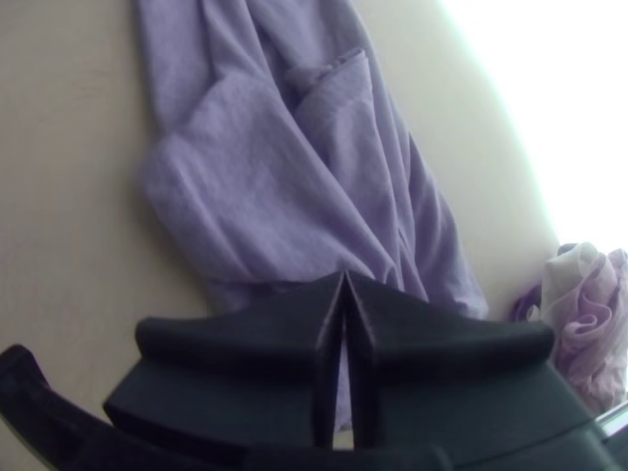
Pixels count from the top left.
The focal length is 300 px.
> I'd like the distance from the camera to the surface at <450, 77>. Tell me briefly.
The estimated depth of the surface at <450, 77> from the camera is 0.282 m.
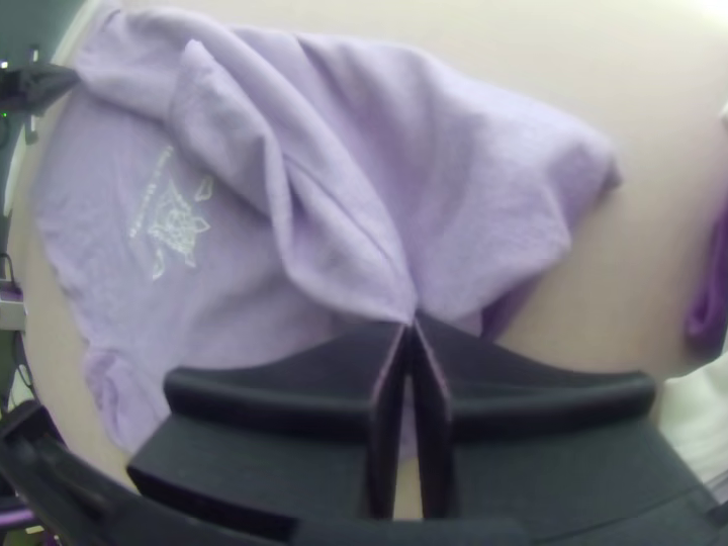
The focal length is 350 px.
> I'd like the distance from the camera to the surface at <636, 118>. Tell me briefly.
The estimated depth of the surface at <636, 118> from the camera is 0.110 m.
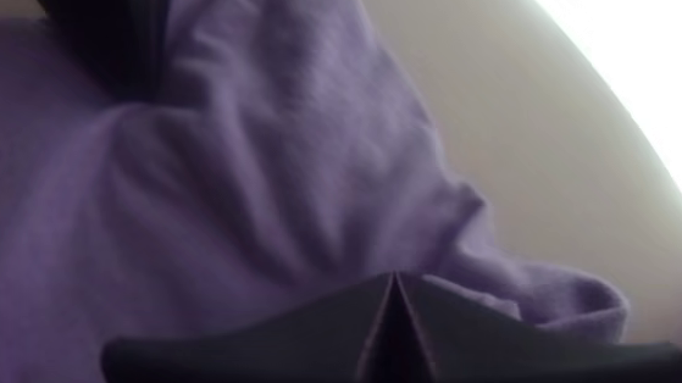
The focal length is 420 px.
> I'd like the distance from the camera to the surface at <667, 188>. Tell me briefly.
The estimated depth of the surface at <667, 188> from the camera is 0.281 m.
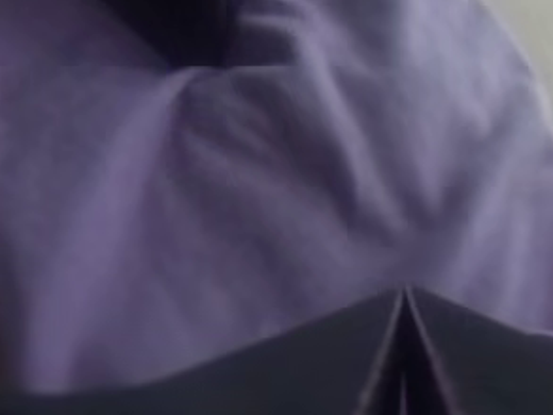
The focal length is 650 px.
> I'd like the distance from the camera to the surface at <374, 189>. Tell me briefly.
The estimated depth of the surface at <374, 189> from the camera is 0.171 m.
